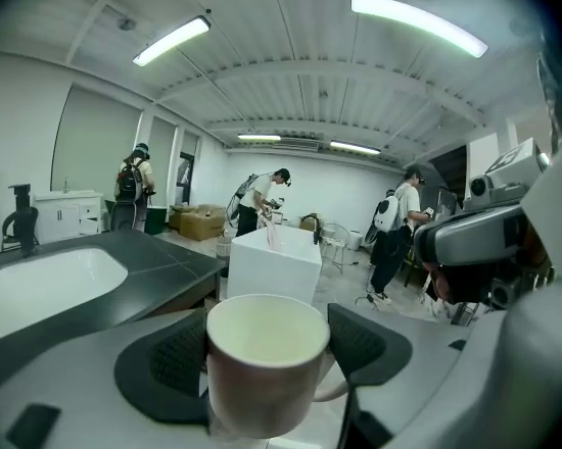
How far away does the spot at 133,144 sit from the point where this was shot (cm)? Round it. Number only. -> 210
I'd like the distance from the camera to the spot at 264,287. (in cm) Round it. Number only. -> 119
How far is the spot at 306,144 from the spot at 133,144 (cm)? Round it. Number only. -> 412
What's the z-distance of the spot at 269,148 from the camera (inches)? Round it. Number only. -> 182
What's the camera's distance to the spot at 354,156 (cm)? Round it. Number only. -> 442
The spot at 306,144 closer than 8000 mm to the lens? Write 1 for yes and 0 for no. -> 1
